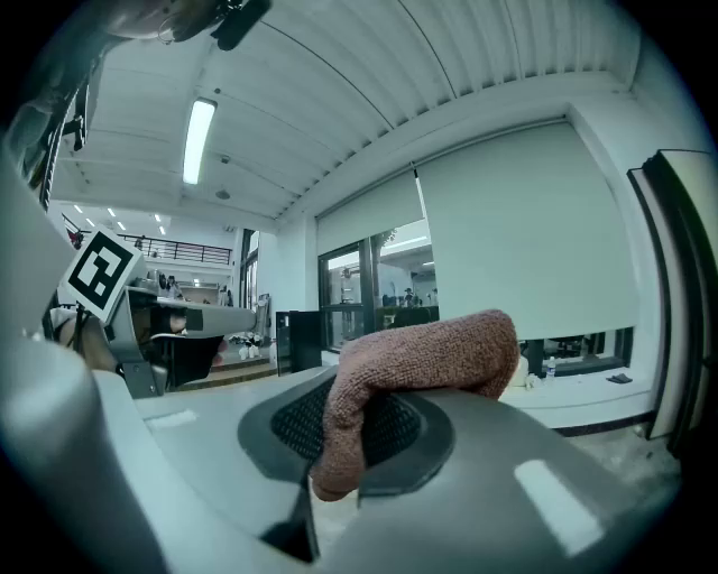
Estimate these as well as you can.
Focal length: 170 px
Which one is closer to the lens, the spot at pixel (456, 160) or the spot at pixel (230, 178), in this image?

It looks like the spot at pixel (456, 160) is nearer.

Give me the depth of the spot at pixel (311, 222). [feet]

Approximately 8.9 feet.

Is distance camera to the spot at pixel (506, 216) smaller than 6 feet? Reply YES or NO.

YES

